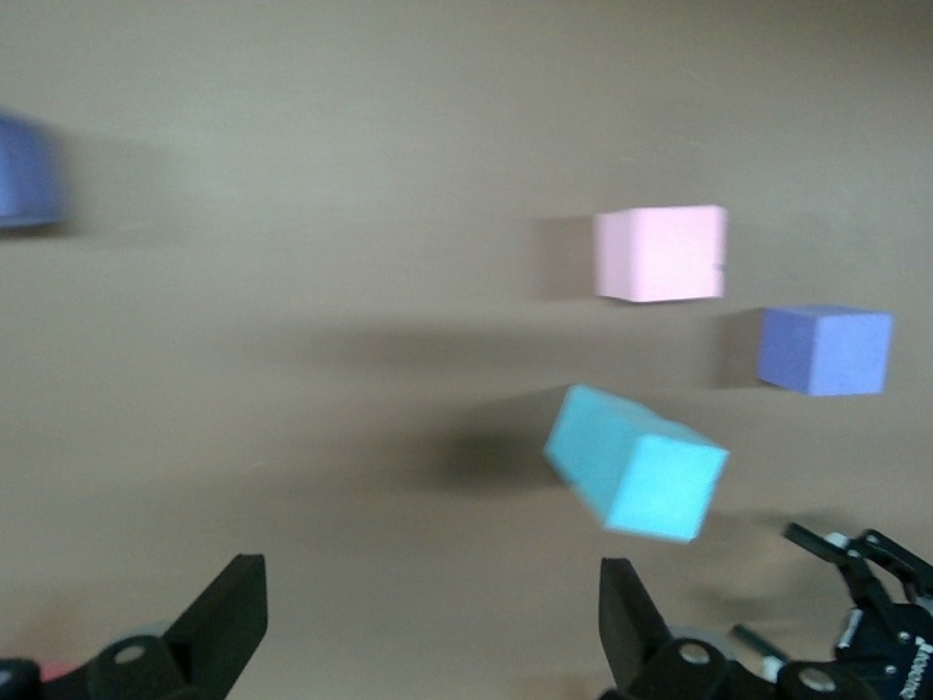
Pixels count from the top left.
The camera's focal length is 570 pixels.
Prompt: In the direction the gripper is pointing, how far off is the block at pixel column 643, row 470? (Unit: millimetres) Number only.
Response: 157

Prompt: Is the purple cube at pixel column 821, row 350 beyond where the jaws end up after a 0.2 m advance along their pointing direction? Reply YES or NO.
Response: YES

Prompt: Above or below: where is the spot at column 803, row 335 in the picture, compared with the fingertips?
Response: above

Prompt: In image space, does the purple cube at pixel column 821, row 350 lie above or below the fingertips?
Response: above

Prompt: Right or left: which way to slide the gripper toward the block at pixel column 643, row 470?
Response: right

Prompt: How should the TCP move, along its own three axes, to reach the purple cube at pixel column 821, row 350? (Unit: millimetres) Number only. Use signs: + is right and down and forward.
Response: (263, -45, 247)

